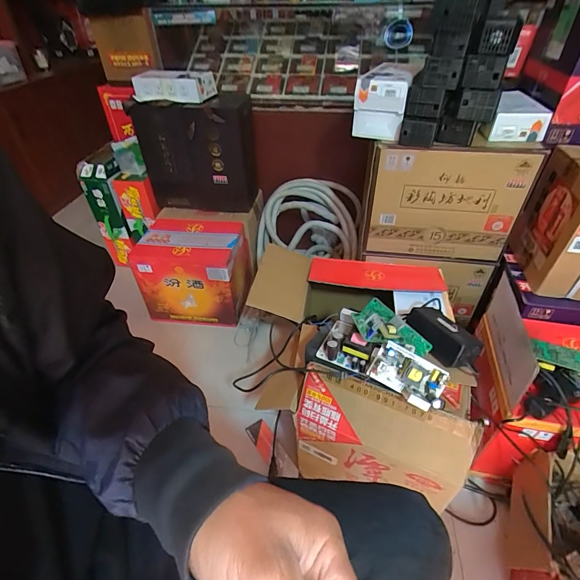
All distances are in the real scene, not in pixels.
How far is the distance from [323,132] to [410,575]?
117.8cm

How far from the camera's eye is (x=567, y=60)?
805mm

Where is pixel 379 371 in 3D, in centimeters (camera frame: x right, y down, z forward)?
(15.2, 13.7, 59.2)

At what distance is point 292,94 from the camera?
1131 millimetres

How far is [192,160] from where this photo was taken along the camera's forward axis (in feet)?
3.742

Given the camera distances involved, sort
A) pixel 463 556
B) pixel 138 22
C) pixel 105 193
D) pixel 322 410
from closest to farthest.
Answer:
1. pixel 322 410
2. pixel 463 556
3. pixel 138 22
4. pixel 105 193

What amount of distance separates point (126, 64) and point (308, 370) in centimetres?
117.4

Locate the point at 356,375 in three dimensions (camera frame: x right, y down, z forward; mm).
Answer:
(121, 155, 633)

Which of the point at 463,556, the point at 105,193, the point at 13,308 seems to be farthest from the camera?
the point at 105,193

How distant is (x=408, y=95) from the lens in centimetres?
76.1

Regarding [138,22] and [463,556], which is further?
[138,22]

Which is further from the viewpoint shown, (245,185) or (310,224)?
(310,224)

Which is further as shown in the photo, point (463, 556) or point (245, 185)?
point (245, 185)

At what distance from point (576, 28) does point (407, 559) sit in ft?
3.624

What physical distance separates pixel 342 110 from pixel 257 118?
29.6cm

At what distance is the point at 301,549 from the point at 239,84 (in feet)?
4.199

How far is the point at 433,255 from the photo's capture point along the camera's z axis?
3.309 ft

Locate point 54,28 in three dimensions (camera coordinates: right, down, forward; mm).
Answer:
(-1232, -1368, 1822)

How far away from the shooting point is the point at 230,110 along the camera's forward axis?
100.8 cm

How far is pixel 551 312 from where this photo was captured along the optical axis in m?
0.837

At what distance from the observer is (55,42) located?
184.6cm

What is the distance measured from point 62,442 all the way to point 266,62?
125.4cm

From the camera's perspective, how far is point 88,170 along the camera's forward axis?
3.944 feet
